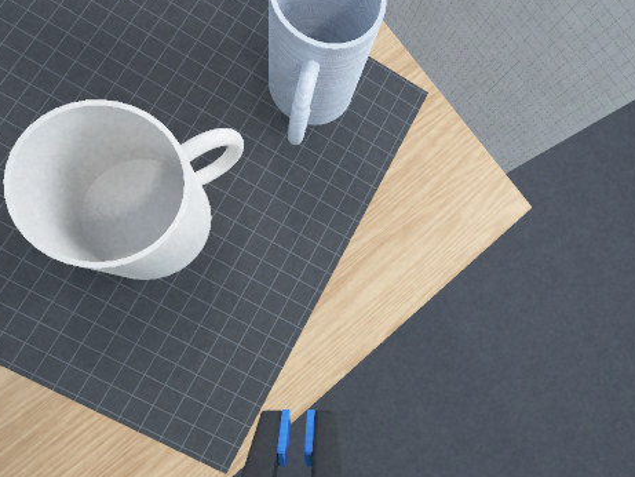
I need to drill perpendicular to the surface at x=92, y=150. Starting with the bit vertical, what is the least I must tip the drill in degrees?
90
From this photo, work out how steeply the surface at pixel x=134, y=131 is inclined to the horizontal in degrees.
90
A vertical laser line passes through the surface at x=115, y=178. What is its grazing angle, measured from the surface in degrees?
90
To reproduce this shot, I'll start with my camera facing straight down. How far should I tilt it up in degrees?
12
